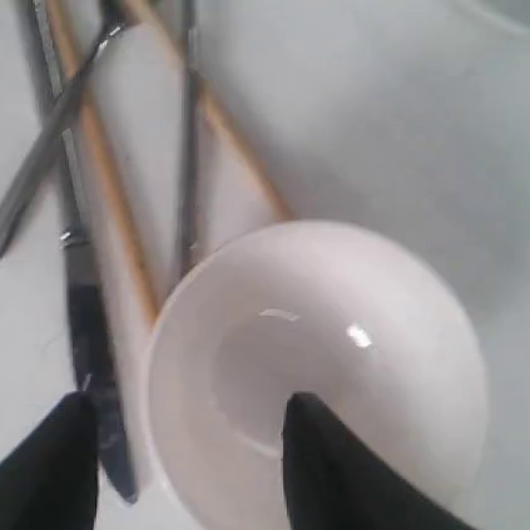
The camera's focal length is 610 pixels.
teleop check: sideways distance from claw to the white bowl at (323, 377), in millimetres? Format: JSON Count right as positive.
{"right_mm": 51}
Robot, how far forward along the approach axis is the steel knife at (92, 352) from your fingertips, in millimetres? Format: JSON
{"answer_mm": 98}
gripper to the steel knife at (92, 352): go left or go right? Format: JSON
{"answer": "left"}
